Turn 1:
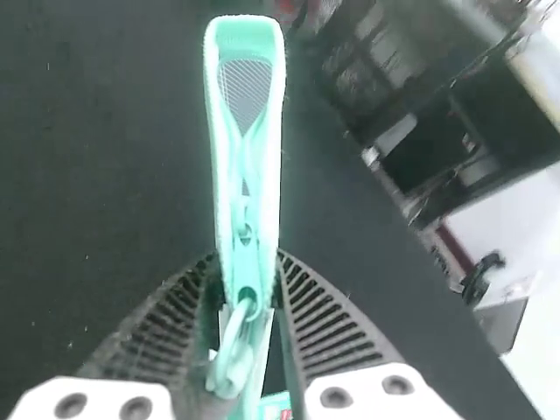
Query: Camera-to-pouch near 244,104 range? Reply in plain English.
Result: Around 12.7 centimeters.
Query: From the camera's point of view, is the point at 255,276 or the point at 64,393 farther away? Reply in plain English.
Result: I think the point at 255,276.
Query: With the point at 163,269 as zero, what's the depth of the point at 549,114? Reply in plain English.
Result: Something like 100.6 centimeters.
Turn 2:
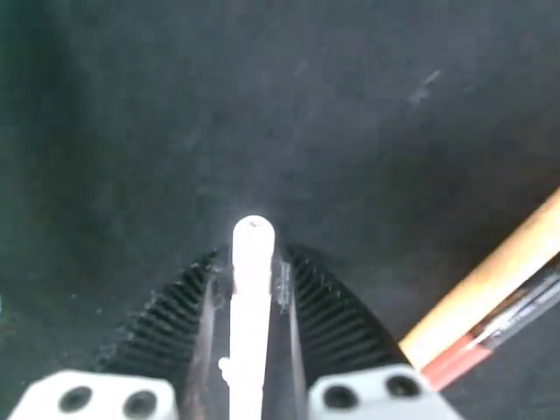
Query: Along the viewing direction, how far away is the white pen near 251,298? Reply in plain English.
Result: 13.5 centimeters, roughly.
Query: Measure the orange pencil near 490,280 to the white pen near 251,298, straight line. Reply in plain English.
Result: That's roughly 7.4 centimeters.
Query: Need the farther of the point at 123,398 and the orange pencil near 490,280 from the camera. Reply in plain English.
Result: The orange pencil near 490,280 is further away.
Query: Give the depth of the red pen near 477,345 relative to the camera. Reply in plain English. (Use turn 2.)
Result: Close to 12.8 centimeters.
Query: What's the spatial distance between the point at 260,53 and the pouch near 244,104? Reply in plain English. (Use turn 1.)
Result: It's about 1.9 centimeters.
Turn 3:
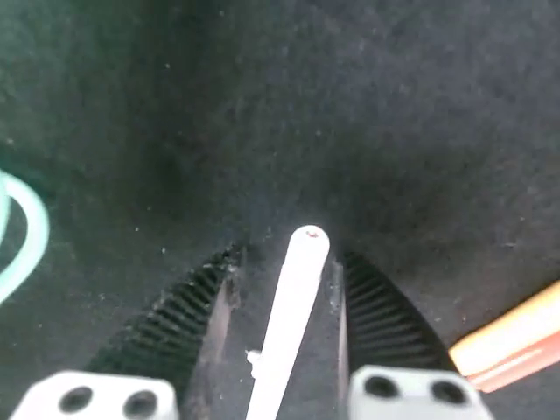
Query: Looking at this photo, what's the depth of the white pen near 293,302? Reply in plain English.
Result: I'd estimate 13.9 centimeters.
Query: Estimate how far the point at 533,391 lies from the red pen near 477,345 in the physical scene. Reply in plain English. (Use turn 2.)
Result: About 5.8 centimeters, straight-line.
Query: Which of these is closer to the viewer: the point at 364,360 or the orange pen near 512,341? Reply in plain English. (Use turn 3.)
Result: The point at 364,360 is nearer the lens.
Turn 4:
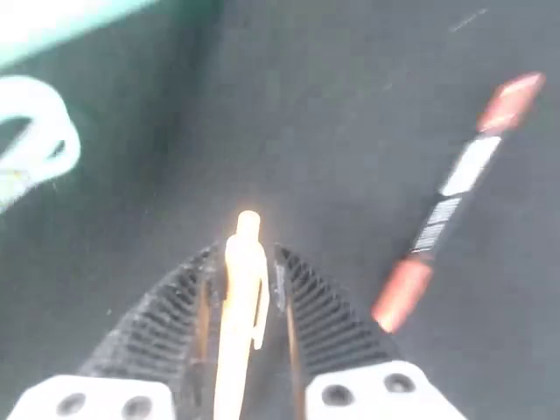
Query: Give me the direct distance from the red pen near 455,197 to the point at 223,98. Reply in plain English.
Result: About 13.4 centimeters, straight-line.
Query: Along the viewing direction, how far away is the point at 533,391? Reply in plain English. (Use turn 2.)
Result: About 15.9 centimeters.
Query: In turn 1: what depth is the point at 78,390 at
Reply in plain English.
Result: Close to 7.5 centimeters.
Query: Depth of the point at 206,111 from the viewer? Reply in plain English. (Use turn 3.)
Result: 10.0 centimeters, roughly.
